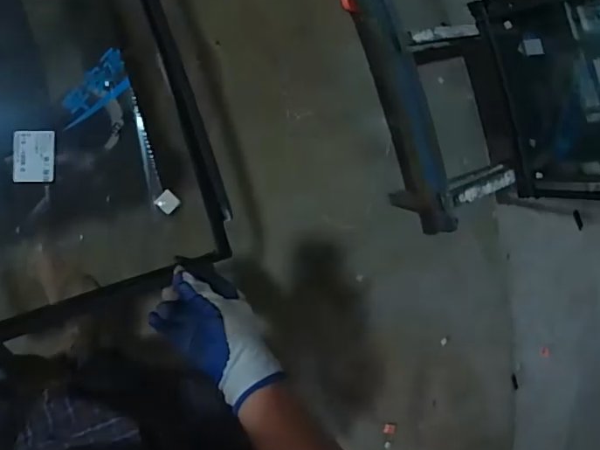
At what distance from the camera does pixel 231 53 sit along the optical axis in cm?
131.9

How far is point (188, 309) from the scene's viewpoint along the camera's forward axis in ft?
1.764

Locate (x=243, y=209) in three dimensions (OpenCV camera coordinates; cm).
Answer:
(-14.0, -3.7, 133.8)

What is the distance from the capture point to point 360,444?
4.937ft

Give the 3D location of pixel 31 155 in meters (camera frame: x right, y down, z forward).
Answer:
(-0.251, -0.074, 0.467)

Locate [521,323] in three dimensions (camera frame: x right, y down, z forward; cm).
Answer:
(85.8, 32.5, 190.3)

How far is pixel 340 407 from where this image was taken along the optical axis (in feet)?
4.817

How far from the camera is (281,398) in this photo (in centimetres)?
49.2

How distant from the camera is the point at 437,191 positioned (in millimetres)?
1303

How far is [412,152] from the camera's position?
4.401 ft

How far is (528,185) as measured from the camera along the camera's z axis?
1.416 metres

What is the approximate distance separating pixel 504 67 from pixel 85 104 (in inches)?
48.40

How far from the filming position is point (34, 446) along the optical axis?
464 millimetres

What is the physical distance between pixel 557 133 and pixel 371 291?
2.641 ft
